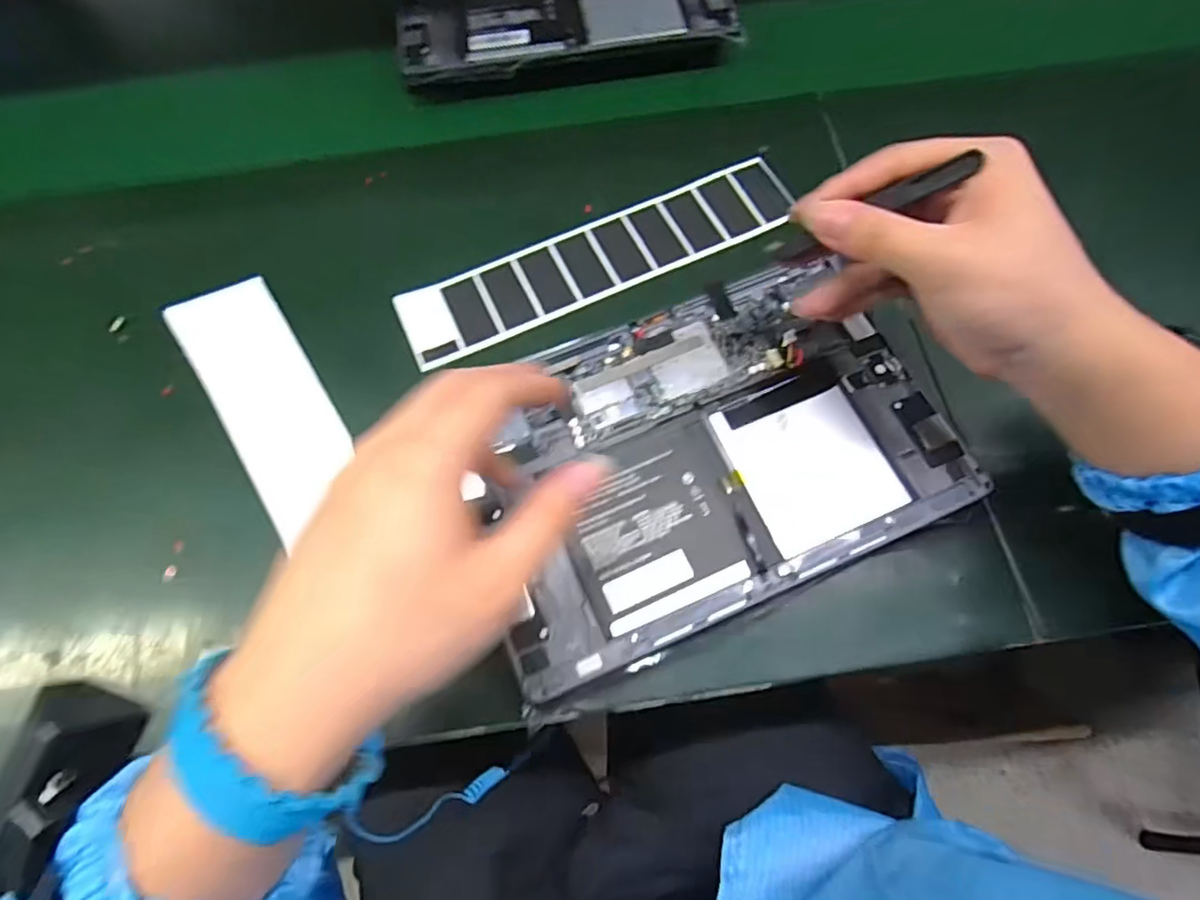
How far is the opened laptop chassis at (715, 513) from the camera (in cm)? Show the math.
Edge pixels: (506, 650), (957, 434)
Actual span ≈ 26.5 cm
Span in pixels = √((957 - 506)² + (650 - 434)²) = 500 px
Focal length ≈ 610 px
Depth = focal length · actual span / span in pixels = 610 · 26.5 / 500 = 32.3 cm
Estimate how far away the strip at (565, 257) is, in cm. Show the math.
Edge pixels: (404, 335), (787, 189)
Actual span ≈ 27.0 cm
Span in pixels = √((787 - 404)² + (335 - 189)²) = 410 px
Depth = focal length · actual span / span in pixels = 610 · 27.0 / 410 = 40.2 cm
